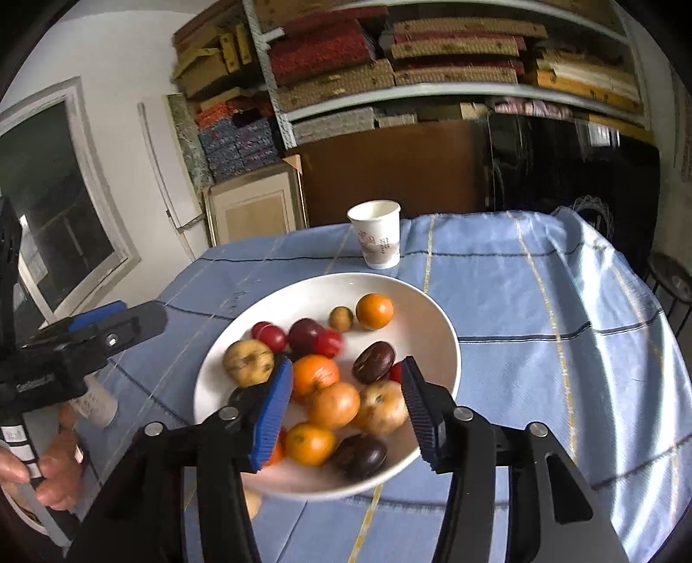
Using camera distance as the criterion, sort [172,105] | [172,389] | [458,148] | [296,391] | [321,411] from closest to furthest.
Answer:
1. [321,411]
2. [296,391]
3. [172,389]
4. [458,148]
5. [172,105]

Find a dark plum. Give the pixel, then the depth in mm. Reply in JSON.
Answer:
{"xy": [305, 332], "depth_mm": 257}

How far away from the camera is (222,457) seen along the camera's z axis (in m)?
0.057

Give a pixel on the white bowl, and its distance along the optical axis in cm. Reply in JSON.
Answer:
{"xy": [437, 312], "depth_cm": 24.5}

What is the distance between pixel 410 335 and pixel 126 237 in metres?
1.443

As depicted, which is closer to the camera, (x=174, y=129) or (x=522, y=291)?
(x=522, y=291)

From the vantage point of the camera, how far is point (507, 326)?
24.9 centimetres

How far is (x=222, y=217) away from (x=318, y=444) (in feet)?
4.899

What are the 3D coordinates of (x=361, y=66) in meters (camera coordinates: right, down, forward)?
(0.058, -0.957, 0.808)

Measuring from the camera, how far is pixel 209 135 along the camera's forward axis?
1.240m

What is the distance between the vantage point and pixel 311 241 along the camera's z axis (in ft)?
1.666

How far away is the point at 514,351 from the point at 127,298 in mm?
1506

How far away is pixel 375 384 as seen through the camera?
196mm

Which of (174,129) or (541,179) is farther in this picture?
(174,129)

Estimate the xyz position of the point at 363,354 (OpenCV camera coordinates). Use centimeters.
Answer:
(1.3, 5.1, 22.5)

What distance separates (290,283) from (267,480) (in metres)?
0.306

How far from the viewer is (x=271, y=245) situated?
545 mm

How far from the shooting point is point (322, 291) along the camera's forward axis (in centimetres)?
33.1

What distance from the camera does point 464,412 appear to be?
0.076 m
